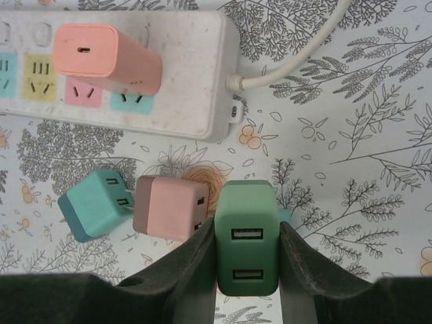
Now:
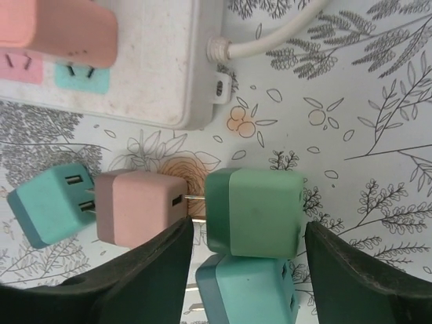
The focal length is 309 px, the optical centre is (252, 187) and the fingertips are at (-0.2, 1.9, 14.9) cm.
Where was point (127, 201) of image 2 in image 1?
[161, 198]
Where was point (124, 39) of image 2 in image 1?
[166, 75]
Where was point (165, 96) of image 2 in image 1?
[194, 114]
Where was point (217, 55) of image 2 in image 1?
[234, 86]
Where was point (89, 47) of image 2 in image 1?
[144, 79]
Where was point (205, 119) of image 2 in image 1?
[223, 134]
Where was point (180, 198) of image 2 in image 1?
[203, 199]
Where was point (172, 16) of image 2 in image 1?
[203, 58]
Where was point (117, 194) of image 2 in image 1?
[153, 192]
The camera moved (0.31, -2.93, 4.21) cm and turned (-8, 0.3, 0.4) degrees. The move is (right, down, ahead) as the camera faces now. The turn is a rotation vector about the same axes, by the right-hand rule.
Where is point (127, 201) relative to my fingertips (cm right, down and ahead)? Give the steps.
Match in image 1: (161, 198)
Lens distortion: small
With the camera's turn undone = (161, 198) rotated by (8, -0.3, -0.4) degrees = (159, 155)
Parallax in y = 155 − 201 = -46 px
Pixels from centre = 155 − 187 = -32 px
Depth = (focal length × move down − pixels from centre × move ahead) ÷ parallax = (309 × (-2.93) − (-32) × 4.21) ÷ (-46) = (-905.37 − (-134.72)) ÷ (-46) = -770.65 ÷ (-46) = 16.8 cm
Right of the camera = (x − centre x) × depth ÷ focal length = (127 − 252) × 16.8 ÷ 309 = -6.8 cm
Down from the camera = (y − centre y) × depth ÷ focal length = (201 − 187) × 16.8 ÷ 309 = 0.8 cm
Offset = (right, down, depth) − fingertips = (-6.8, 0.8, 16.8) − (-0.2, 1.9, 14.9) = (-6.6, -1.1, 1.9) cm
Between the fingers? no
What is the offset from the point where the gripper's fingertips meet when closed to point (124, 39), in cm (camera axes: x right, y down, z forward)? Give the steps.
Match in image 1: (166, 75)
Lens distortion: small
With the camera's turn undone = (166, 75) rotated by (8, -0.3, -0.4) degrees = (158, 24)
Parallax in x = 158 − 124 = 34 px
Pixels from centre = 158 − 252 = -94 px
Depth = (focal length × move right − pixels from centre × move ahead) ÷ parallax = (309 × 0.31 − (-94) × 4.21) ÷ 34 = (95.79 − (-395.74)) ÷ 34 = 491.53 ÷ 34 = 14.5 cm
Right of the camera = (x − centre x) × depth ÷ focal length = (124 − 252) × 14.5 ÷ 309 = -6.0 cm
Down from the camera = (y − centre y) × depth ÷ focal length = (39 − 187) × 14.5 ÷ 309 = -6.9 cm
Offset = (right, down, depth) − fingertips = (-6.0, -6.9, 14.5) − (-0.2, 1.9, 14.9) = (-5.8, -8.8, -0.4) cm
Between the fingers? no
